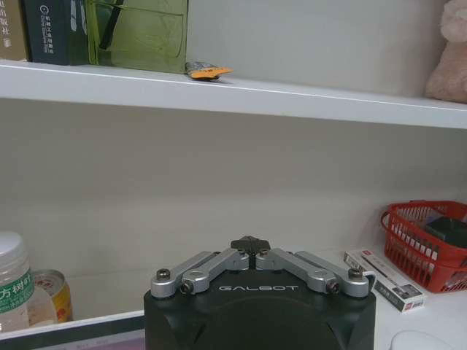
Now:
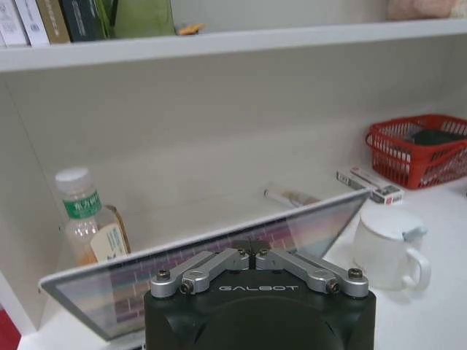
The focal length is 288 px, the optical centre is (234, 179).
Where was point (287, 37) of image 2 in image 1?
[340, 107]
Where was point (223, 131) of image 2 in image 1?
[223, 190]
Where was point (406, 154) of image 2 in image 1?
[431, 251]
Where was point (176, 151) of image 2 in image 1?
[162, 205]
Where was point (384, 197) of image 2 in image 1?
[404, 301]
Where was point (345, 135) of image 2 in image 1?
[359, 212]
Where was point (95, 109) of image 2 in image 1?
[69, 143]
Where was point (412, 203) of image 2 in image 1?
[436, 312]
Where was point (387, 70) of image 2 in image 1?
[415, 148]
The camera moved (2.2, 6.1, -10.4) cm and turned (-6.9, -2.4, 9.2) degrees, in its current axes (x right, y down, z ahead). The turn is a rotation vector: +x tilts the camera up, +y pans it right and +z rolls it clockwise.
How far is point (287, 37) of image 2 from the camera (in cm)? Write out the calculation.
Same point in image 1: (340, 107)
Lens distortion: small
With the camera's turn undone = (340, 107) rotated by (6.9, 2.4, -9.2) degrees = (342, 49)
Disparity in x = 342 - 287 = 55 px
Pixels from centre = 342 - 234 = 108 px
Depth = (focal length * move right - pixels from centre * move ahead) / disparity = (288 * 2.2 - 108 * (-10.4)) / 55 = (633.6 - (-1123.2)) / 55 = 1756.8 / 55 = 31.9 cm
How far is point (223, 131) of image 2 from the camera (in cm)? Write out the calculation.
Same point in image 1: (223, 190)
Lens distortion: small
With the camera's turn undone = (223, 190) rotated by (6.9, 2.4, -9.2) degrees = (234, 156)
Disparity in y = 156 - 131 = 25 px
Pixels from centre = 156 - 179 = -23 px
Depth = (focal length * move down - pixels from centre * move ahead) / disparity = (288 * 6.1 - (-23) * (-10.4)) / 25 = (1756.8 - 239.2) / 25 = 1517.6 / 25 = 60.7 cm
